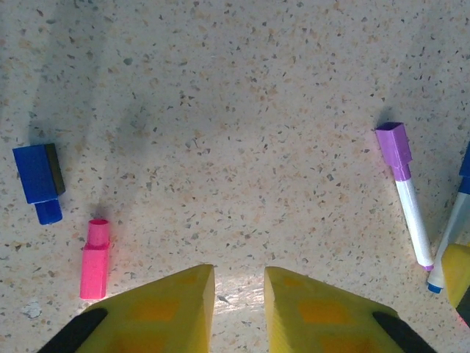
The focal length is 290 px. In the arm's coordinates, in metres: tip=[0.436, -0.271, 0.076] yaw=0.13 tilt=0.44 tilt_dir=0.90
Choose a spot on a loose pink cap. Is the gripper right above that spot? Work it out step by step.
Loose pink cap: pixel (95, 250)
Where the gripper would land: (202, 223)
Error right in the picture ≈ -0.051 m
Error up in the picture ≈ -0.003 m
Picture right, in the arm's axes = (cos(yaw), sin(yaw)) = (cos(0.13), sin(0.13)) = (0.992, 0.130)
Picture up, in the arm's axes = (-sin(yaw), cos(yaw)) = (-0.130, 0.992)
Move = error right × picture right + error up × picture up = -0.051 × (0.992, 0.130) + (-0.003) × (-0.130, 0.992) = (-0.050, -0.010) m
Goal = tip + move = (0.436, -0.271) + (-0.050, -0.010) = (0.386, -0.281) m
Distance to move = √((-0.050)² + (-0.010)²) = 0.051 m
Lined up (within 0.02 m)? 0.051 ≥ 0.02, so no
